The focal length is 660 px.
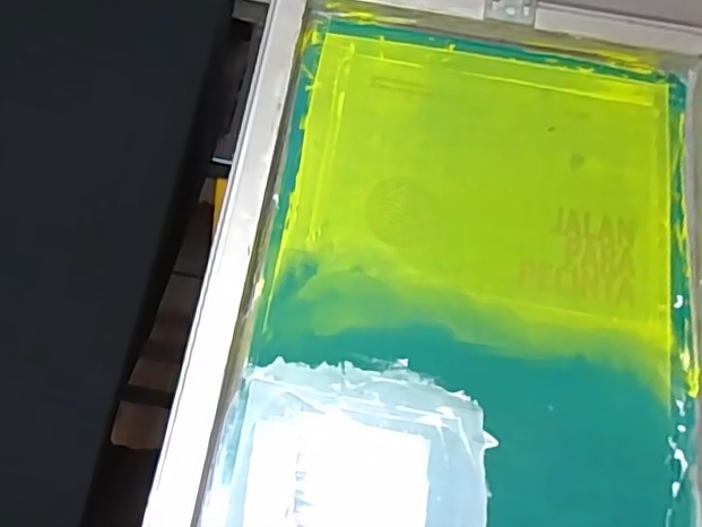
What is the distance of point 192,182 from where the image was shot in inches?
26.79

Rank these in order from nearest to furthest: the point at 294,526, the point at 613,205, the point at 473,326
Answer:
1. the point at 294,526
2. the point at 473,326
3. the point at 613,205

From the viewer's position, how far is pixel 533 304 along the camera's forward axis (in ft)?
1.99

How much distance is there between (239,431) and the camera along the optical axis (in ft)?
1.73

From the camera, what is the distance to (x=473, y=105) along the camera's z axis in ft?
2.24

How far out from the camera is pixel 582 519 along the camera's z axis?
53.6 centimetres

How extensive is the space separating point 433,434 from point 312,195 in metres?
0.24

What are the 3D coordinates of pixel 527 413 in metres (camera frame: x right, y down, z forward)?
(0.144, 0.127, 0.562)

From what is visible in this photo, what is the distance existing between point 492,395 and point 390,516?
0.438ft

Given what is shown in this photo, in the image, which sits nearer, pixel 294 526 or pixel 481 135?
pixel 294 526

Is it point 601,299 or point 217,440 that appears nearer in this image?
point 217,440

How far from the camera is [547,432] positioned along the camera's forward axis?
0.56m

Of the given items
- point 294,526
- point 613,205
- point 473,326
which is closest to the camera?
point 294,526

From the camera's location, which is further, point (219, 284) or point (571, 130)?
point (571, 130)

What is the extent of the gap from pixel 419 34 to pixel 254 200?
0.27m

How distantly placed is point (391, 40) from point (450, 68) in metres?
0.07

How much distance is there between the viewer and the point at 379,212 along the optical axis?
623 mm

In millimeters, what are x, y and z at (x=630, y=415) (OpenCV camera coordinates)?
(232, 130, 576)

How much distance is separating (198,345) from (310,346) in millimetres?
97

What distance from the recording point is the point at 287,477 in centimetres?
51.7

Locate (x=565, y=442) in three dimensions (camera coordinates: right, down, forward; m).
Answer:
(0.174, 0.150, 0.557)

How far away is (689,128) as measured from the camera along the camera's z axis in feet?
2.31

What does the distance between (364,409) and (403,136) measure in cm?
27.2
